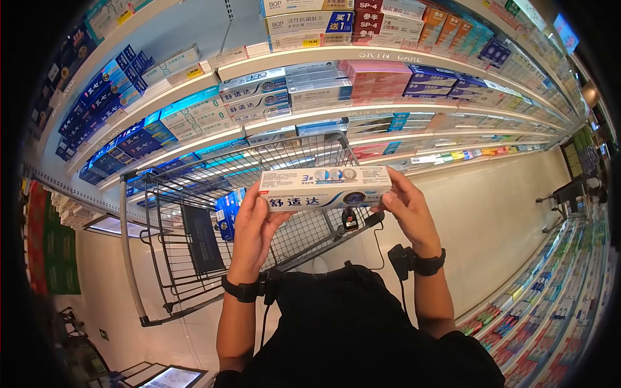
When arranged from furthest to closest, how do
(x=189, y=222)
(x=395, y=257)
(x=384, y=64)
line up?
(x=189, y=222) → (x=384, y=64) → (x=395, y=257)

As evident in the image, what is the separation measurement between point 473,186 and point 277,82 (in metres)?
1.674

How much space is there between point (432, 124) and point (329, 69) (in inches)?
23.44

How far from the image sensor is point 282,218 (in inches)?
12.52

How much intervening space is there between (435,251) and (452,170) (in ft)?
4.541

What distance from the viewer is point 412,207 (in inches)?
11.02

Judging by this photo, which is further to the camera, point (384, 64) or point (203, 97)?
point (384, 64)

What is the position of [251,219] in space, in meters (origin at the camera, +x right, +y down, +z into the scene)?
(-0.096, 0.026, 0.269)

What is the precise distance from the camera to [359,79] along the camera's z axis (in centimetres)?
49.8

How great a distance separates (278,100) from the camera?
1.717 feet

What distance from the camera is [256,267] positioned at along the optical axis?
28.7cm

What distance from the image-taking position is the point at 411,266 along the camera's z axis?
1.020ft

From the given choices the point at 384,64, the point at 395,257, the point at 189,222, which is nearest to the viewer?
the point at 395,257

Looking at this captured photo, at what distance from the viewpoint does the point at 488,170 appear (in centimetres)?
136.0

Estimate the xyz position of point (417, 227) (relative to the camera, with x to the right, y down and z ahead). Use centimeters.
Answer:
(14.6, 4.0, 27.1)

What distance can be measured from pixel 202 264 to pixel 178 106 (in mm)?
526

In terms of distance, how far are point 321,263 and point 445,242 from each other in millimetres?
946

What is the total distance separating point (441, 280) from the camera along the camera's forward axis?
0.938 ft

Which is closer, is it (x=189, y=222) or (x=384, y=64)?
(x=384, y=64)

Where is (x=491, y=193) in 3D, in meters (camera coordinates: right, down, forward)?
(1.592, -0.070, 1.338)

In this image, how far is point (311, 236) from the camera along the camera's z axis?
87.4 centimetres

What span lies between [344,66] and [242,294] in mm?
649
